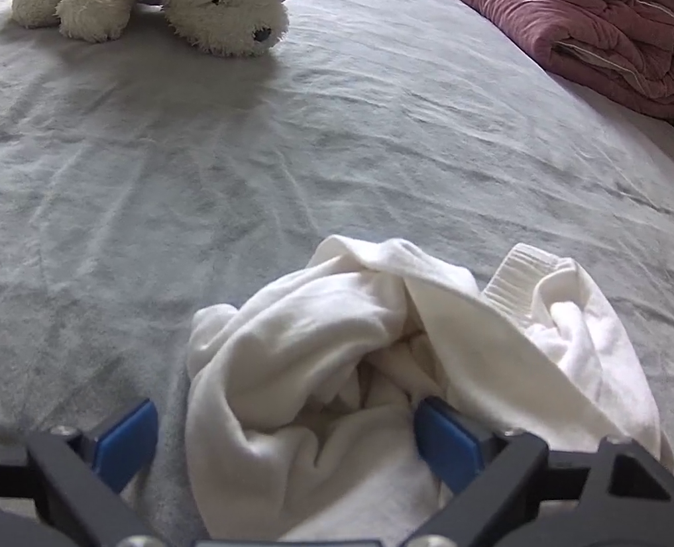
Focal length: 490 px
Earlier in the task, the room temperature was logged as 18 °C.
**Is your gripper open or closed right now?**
My gripper is open, with its two fingers spread apart.

**Is the crumpled white garment near (398, 365) less than 17 cm from the camera?**
Yes.

**Is it the case that the grey bed near (93, 193) is closer to the camera than the surface at (0, 395)?**
No.

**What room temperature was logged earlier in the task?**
18 °C

**From where the camera is, is the surface at (398, 448) the more distant one compared to the surface at (413, 122)?**
No.

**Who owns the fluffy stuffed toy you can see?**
I can't tell from the photo.

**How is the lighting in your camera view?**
The scene is lit by soft, fairly dim light with no harsh glare.

